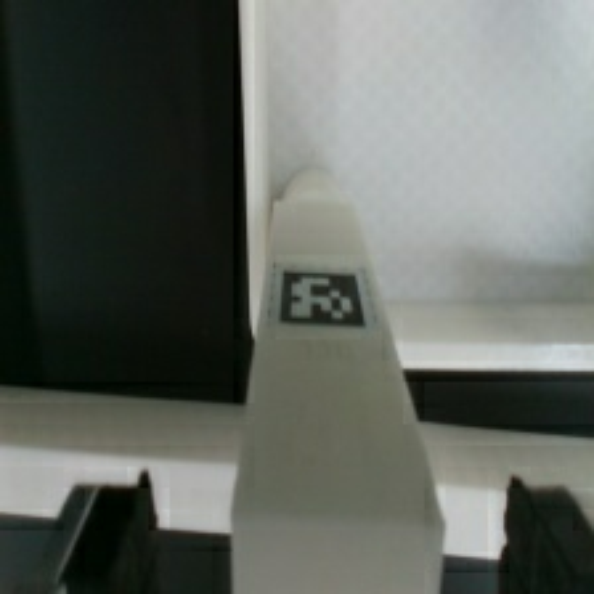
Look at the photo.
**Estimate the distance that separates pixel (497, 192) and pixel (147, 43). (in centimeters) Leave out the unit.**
15.3

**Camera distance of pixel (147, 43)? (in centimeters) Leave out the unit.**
17.5

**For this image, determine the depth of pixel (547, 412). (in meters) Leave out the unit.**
0.205

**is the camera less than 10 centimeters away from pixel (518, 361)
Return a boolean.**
False

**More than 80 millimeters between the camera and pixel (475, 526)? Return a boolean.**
True

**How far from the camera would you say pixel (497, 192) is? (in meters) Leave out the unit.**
0.183

